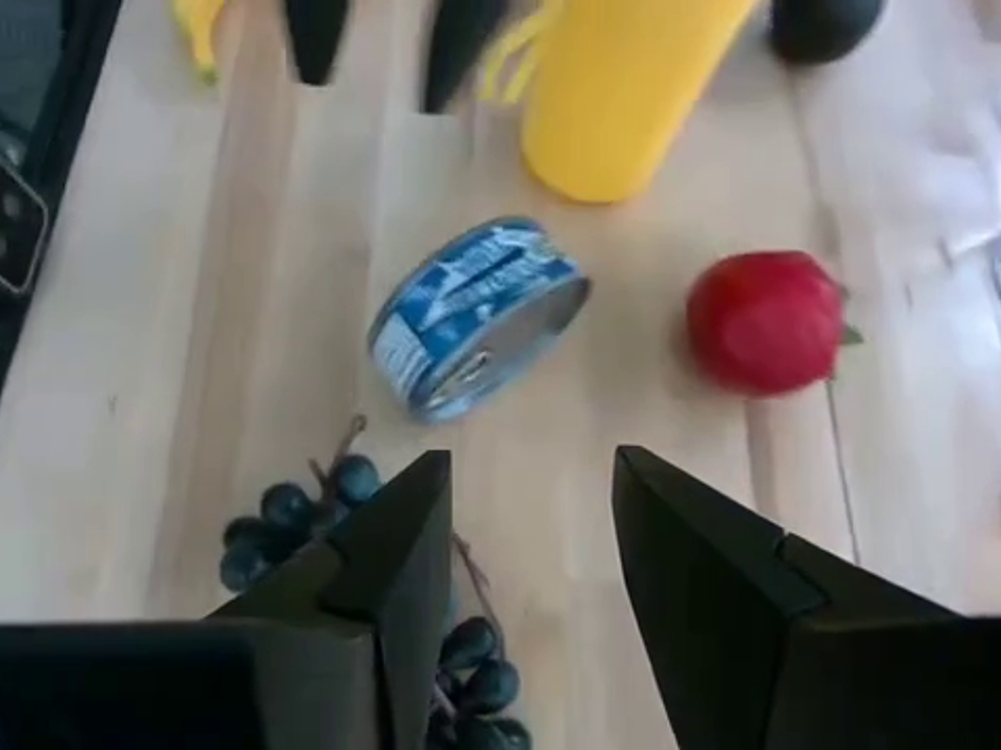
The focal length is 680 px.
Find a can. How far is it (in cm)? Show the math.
Pixel: (482, 305)
Edges: (392, 388), (553, 246)
Size in the image = √((553 - 392)² + (388 - 246)²) = 215 px
Physical size ≈ 7.6 cm
Depth = focal length · physical size / size in the image = 680 · 7.6 / 215 = 24.0 cm
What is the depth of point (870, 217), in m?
0.368
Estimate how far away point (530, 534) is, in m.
0.281
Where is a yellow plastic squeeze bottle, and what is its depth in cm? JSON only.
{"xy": [622, 55], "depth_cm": 25.7}
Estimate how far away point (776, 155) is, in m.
0.374
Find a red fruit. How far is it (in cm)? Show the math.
Pixel: (766, 298)
Edges: (689, 328), (841, 319)
Size in the image = √((841 - 689)² + (328 - 319)²) = 152 px
Physical size ≈ 5.9 cm
Depth = focal length · physical size / size in the image = 680 · 5.9 / 152 = 26.4 cm
